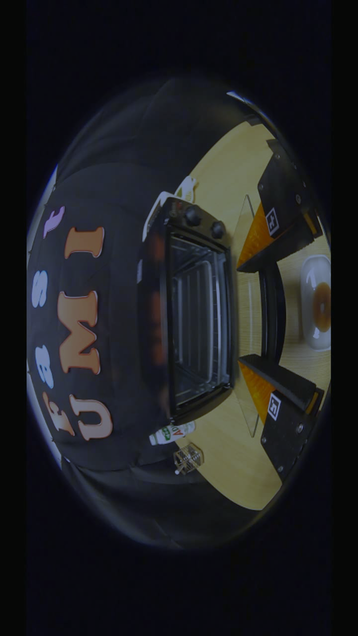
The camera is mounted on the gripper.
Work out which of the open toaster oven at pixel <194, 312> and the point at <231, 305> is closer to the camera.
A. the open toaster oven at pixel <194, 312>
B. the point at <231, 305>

B. the point at <231, 305>

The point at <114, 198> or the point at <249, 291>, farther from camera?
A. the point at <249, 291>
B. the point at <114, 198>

B. the point at <114, 198>

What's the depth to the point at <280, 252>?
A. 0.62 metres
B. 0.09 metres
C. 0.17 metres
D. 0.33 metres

B. 0.09 metres

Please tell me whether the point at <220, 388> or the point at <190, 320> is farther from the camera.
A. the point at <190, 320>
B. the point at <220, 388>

A. the point at <190, 320>

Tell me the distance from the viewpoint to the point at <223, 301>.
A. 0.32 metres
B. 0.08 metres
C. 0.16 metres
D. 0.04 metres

A. 0.32 metres

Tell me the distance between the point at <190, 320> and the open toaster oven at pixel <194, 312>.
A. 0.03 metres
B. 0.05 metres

A. 0.03 metres

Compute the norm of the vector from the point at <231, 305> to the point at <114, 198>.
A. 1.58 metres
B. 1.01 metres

B. 1.01 metres

